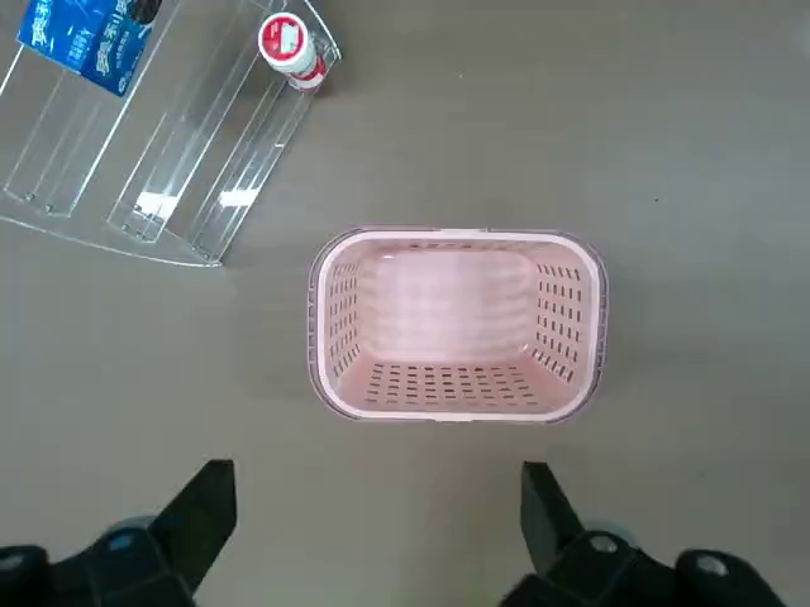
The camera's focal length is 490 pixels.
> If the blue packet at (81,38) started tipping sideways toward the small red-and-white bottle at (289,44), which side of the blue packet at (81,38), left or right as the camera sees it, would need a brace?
right
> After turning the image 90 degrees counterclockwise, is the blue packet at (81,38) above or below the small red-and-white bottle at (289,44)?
below
